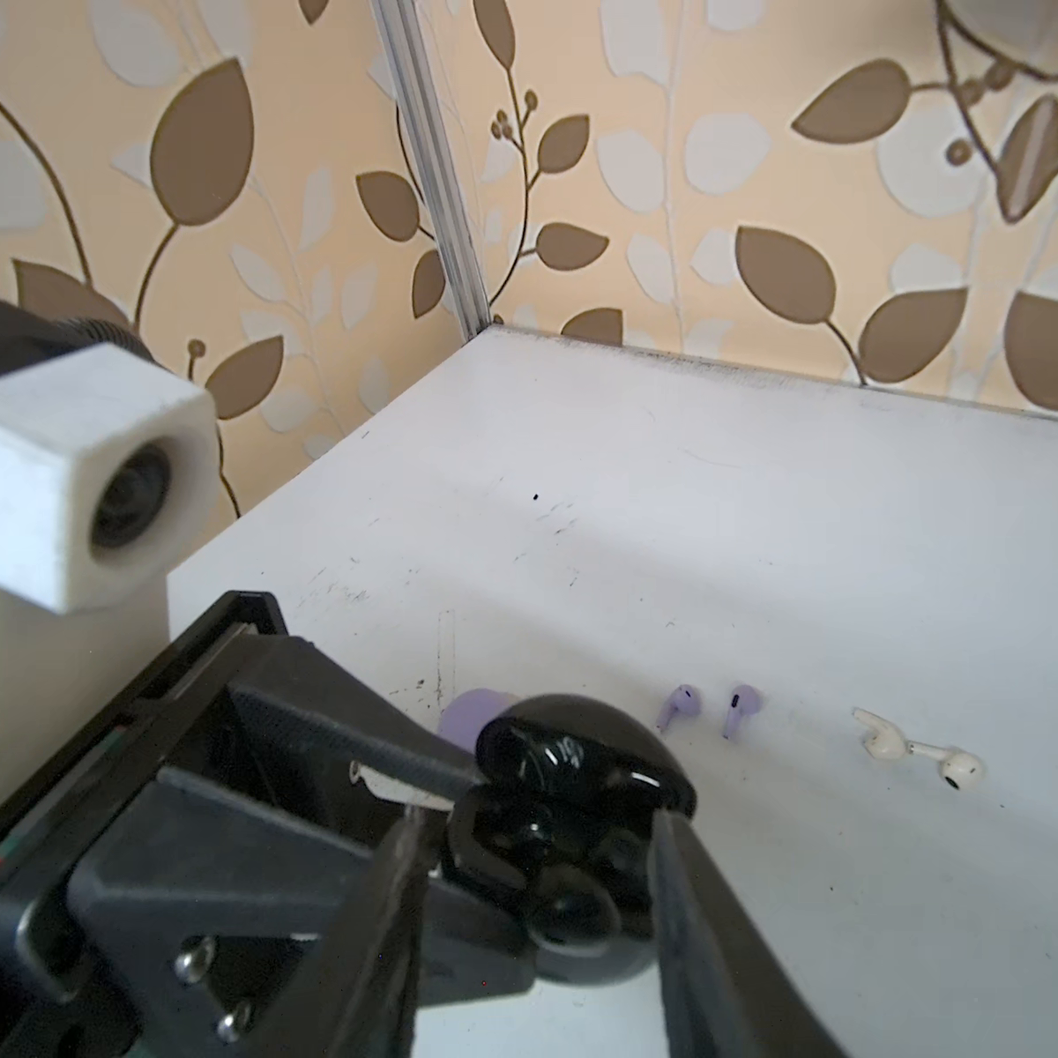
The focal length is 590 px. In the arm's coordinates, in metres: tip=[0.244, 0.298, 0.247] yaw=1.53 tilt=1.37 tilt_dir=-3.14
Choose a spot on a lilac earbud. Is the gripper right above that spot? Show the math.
Lilac earbud: pixel (748, 703)
Spot straight below the gripper: (554, 908)
Gap right in the picture ~ 0.087 m
Gap up in the picture ~ 0.165 m
Picture right, in the arm's axes = (cos(yaw), sin(yaw)) = (cos(1.53), sin(1.53)) = (0.041, 0.999)
Picture up, in the arm's axes = (-sin(yaw), cos(yaw)) = (-0.999, 0.041)
Move = gap right * picture right + gap up * picture up = 0.087 * (0.041, 0.999) + 0.165 * (-0.999, 0.041) = (-0.161, 0.094) m
Target = tip + move = (0.244, 0.298) + (-0.161, 0.094) = (0.083, 0.392) m
Length of the move = sqrt((-0.161)**2 + 0.094**2) = 0.186 m
Lined up (within 0.02 m)? 0.186 >= 0.02, so no
